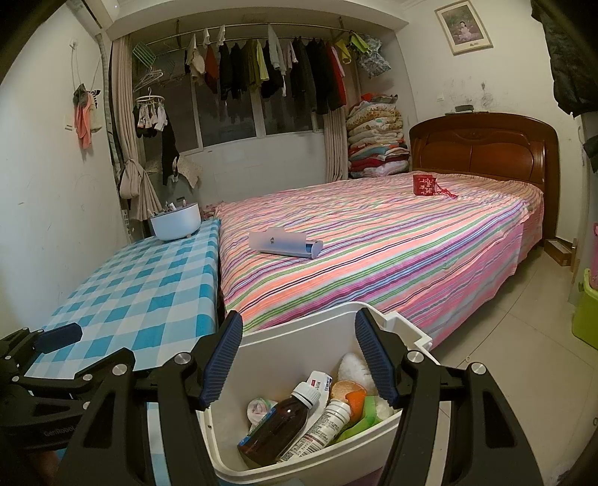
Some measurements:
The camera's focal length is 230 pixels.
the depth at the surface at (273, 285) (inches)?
Approx. 14.9in.

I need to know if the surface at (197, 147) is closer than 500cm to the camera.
Yes.

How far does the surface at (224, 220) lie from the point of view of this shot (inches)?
Approx. 42.5in.

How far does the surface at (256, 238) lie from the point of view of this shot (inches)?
Approx. 19.3in.

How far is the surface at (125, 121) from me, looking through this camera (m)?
Approx. 1.221m.

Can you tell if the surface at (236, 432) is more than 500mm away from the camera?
No.

